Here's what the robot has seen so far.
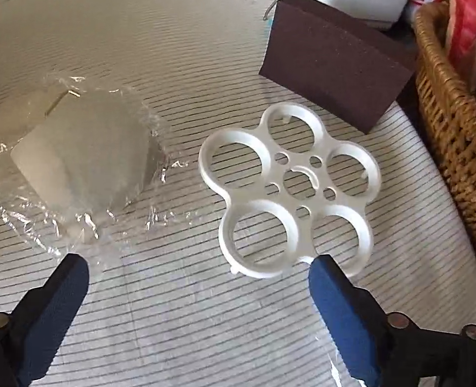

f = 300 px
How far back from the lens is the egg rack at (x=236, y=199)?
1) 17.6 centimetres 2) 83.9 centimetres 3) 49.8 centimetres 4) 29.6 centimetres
1

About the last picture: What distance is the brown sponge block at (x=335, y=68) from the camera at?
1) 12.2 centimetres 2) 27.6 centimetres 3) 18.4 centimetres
3

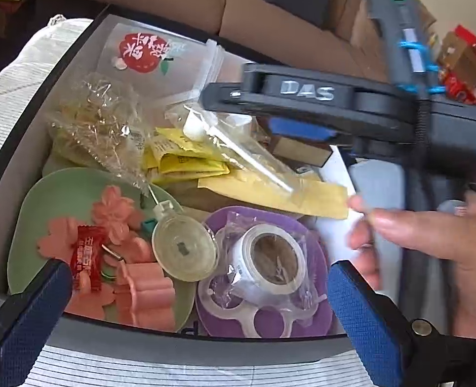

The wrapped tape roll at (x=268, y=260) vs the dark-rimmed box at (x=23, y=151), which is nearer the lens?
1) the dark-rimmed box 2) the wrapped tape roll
1

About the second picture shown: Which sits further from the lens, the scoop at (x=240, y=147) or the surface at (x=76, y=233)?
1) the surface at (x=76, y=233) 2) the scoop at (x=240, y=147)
2

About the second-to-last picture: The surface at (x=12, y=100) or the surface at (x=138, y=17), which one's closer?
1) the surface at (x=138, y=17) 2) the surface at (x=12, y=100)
2

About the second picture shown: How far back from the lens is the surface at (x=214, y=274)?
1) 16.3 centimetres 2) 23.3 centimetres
2

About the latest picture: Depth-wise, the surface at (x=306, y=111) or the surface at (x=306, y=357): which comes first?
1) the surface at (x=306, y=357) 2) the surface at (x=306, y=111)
2

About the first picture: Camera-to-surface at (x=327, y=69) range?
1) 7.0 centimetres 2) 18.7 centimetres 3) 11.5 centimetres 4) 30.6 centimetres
2

